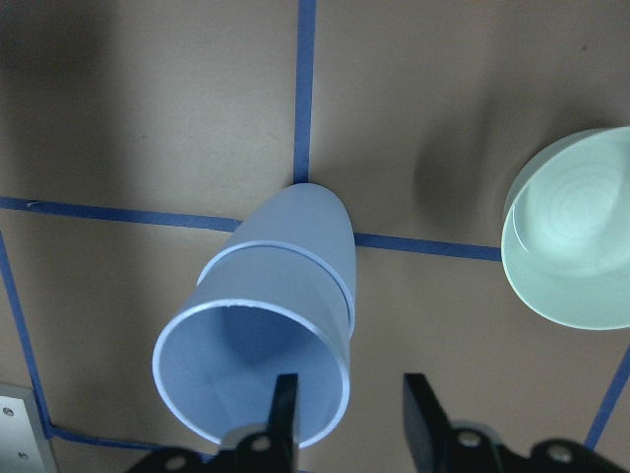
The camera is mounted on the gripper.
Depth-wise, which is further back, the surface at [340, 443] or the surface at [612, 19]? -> the surface at [340, 443]
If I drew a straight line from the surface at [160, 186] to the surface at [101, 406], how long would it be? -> roughly 23.3cm
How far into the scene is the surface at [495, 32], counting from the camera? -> roughly 24.8cm
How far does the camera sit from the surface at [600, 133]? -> roughly 22.3cm
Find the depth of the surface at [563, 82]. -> roughly 25.4cm
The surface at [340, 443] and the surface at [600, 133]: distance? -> roughly 31.2cm
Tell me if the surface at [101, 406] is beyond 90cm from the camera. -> no
